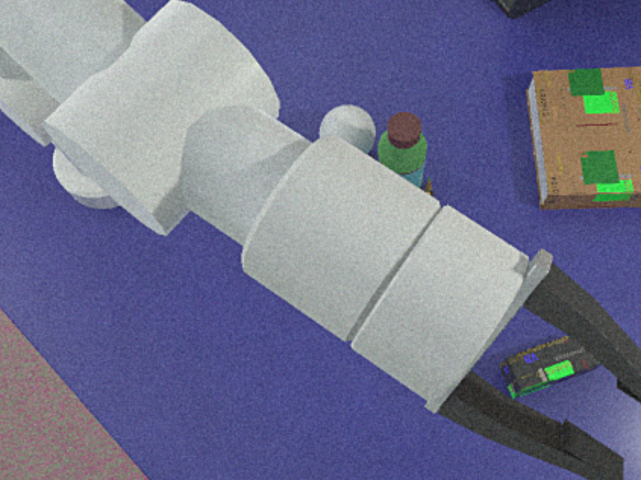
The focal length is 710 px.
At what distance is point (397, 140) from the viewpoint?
2.031 feet

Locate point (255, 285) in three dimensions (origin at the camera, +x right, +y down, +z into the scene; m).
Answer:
(-0.064, 0.045, 0.698)

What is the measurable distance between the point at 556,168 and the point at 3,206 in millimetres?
565

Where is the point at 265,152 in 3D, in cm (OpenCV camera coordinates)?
(-2.3, -3.7, 30.1)

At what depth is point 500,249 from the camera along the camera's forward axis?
292 mm

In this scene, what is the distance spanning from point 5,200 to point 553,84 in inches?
22.84

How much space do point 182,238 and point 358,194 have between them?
460 mm

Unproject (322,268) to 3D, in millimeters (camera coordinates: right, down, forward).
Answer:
(1, 12, 286)

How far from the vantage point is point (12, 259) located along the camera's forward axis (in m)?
0.72

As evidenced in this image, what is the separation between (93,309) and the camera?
2.293 ft

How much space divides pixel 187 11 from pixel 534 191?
1.606 feet

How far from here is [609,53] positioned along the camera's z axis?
2.522 ft

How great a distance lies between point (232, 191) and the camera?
0.986 feet

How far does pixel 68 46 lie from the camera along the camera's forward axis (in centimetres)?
31.3

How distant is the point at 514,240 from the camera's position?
69.8cm

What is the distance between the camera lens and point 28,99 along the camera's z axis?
0.57 meters

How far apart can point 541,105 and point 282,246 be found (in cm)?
50.2
